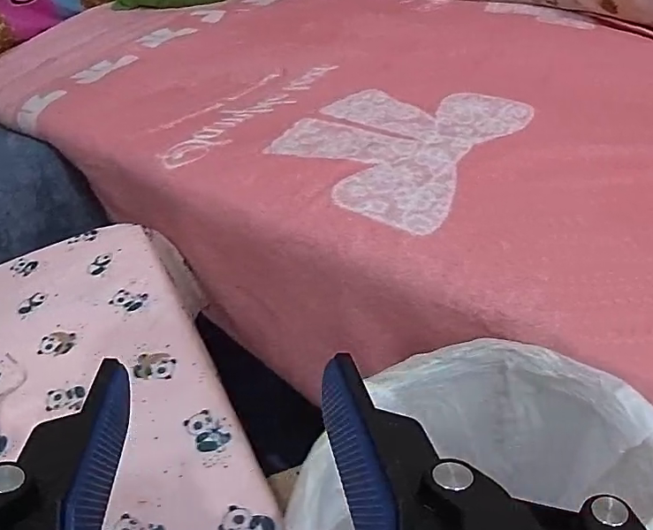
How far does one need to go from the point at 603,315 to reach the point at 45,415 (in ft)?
1.367

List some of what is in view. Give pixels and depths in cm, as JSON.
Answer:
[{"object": "lined bin", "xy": [487, 443], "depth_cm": 41.5}]

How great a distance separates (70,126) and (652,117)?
757 mm

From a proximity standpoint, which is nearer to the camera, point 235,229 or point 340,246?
point 340,246

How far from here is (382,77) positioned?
0.665 metres

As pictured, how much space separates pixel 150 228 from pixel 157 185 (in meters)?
0.086

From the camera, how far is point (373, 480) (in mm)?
90

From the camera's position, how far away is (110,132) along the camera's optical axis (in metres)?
0.639

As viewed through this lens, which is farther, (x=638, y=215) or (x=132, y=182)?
(x=132, y=182)

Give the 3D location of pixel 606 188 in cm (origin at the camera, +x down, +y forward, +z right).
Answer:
(-6.6, 45.5, 26.1)

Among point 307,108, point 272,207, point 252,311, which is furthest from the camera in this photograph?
point 307,108

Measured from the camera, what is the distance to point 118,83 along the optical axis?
2.470 feet

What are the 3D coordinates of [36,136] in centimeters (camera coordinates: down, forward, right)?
(-20.4, 76.1, -45.2)

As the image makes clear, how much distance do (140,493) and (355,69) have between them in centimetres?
57.3

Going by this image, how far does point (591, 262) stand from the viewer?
0.393m

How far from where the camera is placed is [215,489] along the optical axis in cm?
32.2

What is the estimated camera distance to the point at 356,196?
47.1 centimetres

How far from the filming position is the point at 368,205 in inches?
18.17
